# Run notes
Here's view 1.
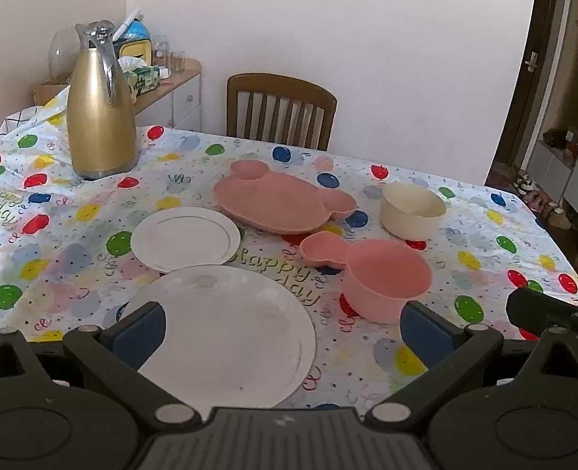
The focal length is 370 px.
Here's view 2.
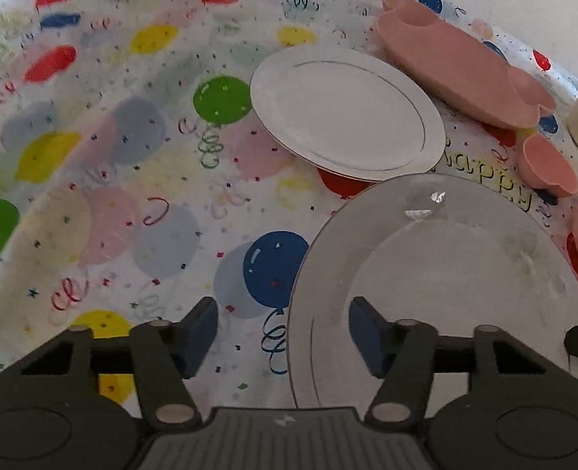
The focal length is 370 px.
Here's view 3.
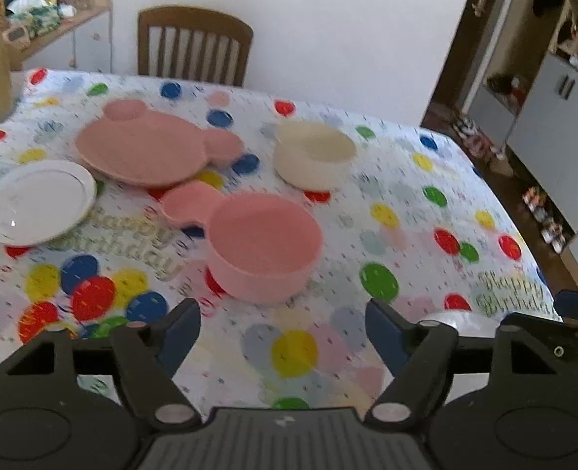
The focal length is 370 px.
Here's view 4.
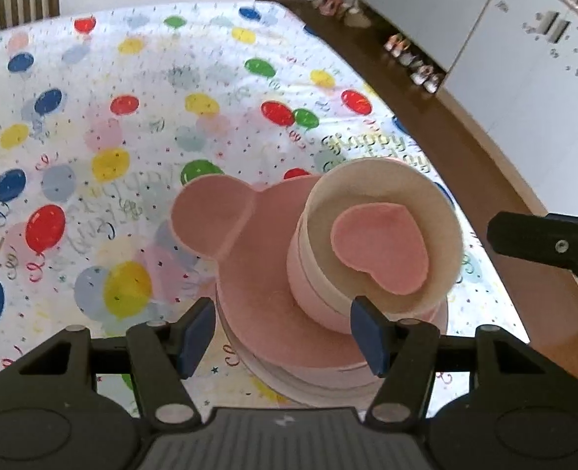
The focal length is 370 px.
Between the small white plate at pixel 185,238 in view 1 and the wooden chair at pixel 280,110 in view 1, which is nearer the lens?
The small white plate.
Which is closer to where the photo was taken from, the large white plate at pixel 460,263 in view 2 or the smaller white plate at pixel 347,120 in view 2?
The large white plate.
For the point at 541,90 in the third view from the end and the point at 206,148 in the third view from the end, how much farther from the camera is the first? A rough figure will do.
11 centimeters.
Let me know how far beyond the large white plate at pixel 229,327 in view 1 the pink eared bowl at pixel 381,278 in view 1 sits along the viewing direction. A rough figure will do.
6 centimeters.
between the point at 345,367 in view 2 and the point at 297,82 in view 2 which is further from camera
The point at 297,82 in view 2.
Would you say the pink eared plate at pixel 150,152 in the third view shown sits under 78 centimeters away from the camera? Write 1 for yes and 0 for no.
1
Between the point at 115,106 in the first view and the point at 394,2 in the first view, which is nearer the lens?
The point at 115,106 in the first view.
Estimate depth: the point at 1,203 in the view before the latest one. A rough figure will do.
35 centimeters.
